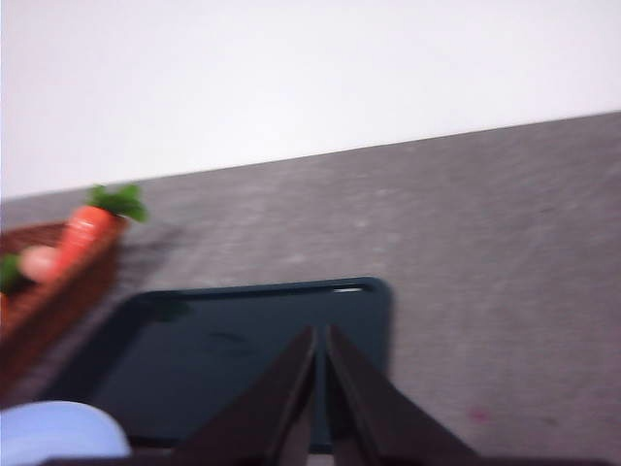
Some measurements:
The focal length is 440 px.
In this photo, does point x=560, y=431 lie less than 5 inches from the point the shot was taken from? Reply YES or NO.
NO
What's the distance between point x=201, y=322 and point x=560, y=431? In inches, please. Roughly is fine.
11
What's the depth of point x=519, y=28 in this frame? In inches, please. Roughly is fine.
24
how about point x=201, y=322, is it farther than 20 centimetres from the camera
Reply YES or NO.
YES
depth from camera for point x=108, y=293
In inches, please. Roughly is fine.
19
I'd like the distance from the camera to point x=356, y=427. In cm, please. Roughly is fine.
7
